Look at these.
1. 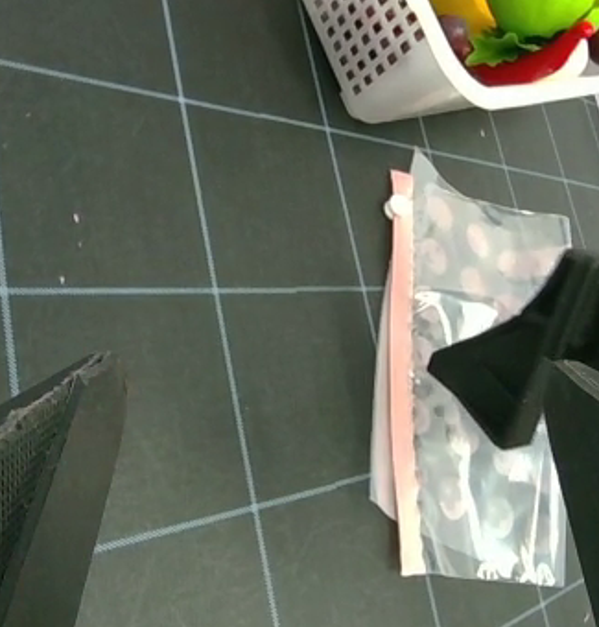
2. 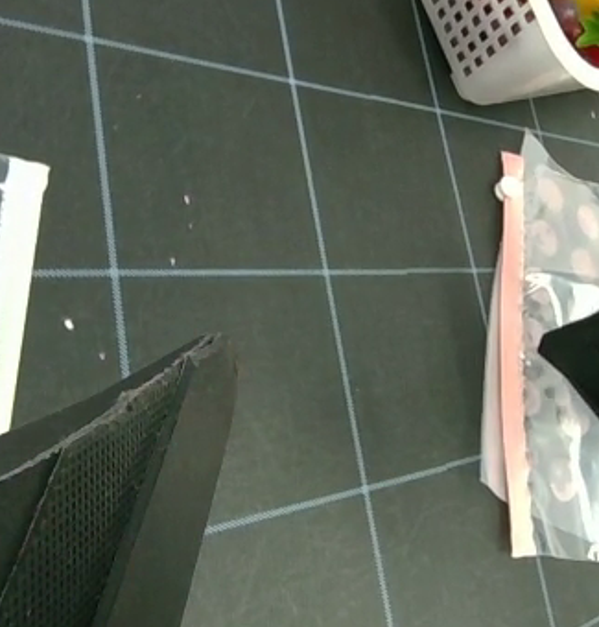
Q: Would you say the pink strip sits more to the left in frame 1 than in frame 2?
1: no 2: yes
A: 2
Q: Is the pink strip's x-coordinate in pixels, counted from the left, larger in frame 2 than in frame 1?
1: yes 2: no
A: 1
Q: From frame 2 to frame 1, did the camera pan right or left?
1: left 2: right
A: 2
